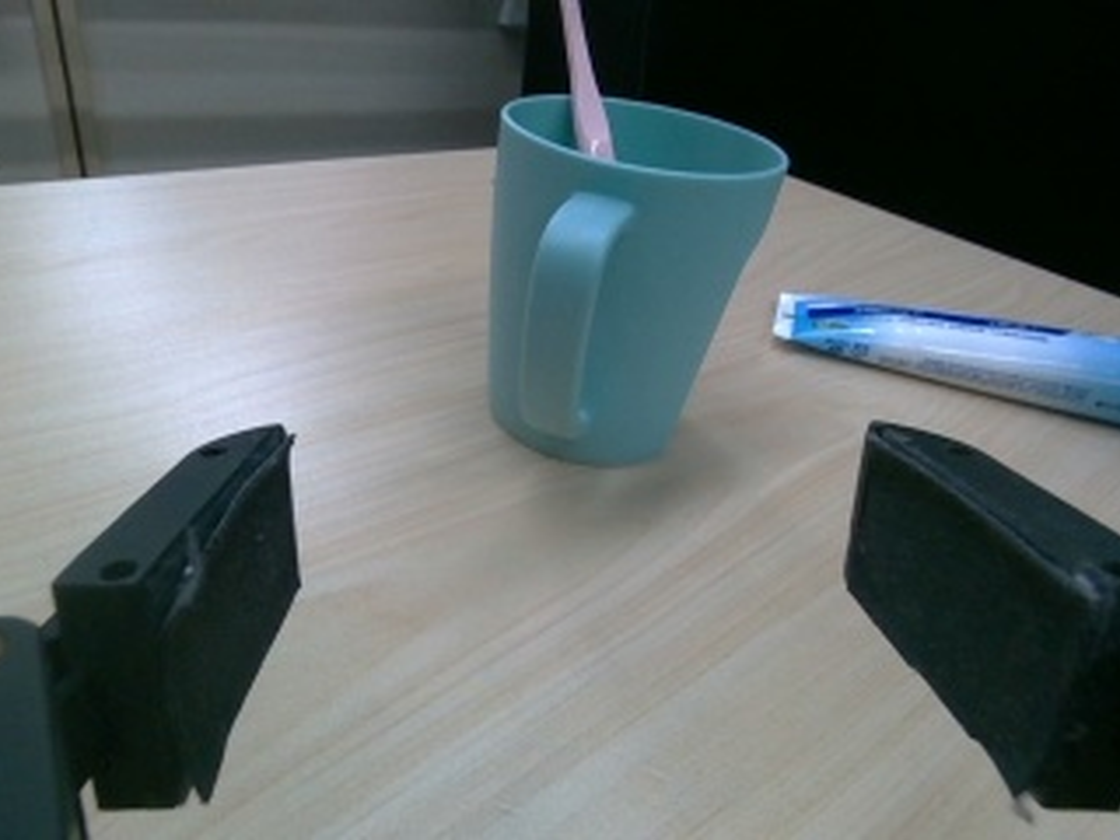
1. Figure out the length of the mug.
Approximately 124 mm
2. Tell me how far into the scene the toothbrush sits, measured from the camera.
Approximately 243 mm
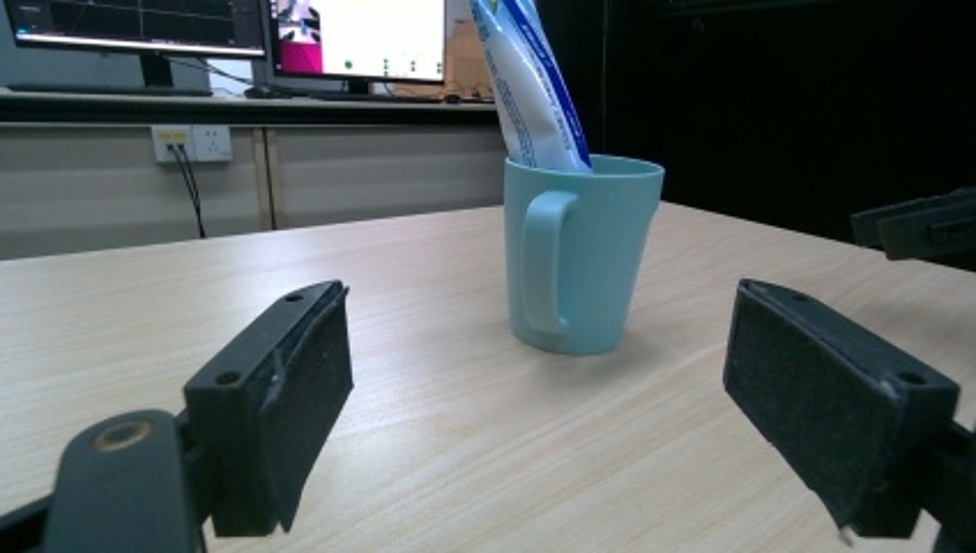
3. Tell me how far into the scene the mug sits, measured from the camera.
Approximately 240 mm
